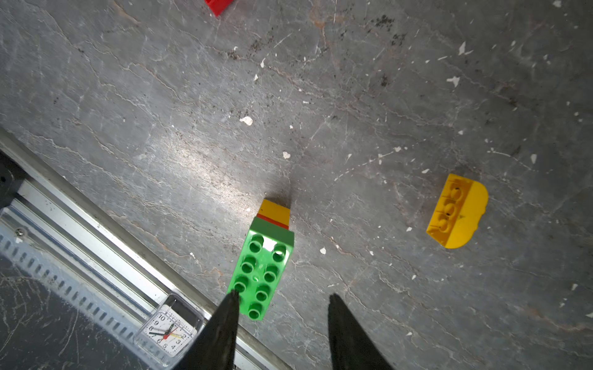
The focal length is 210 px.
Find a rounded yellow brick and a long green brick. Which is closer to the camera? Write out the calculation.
Rounded yellow brick: pixel (457, 211), depth ~ 19.7 cm
Long green brick: pixel (261, 276), depth ~ 14.4 cm
Depths: 14.4 < 19.7
Closer: long green brick
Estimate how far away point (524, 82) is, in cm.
18.9
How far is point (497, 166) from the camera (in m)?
0.21
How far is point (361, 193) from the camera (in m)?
0.22
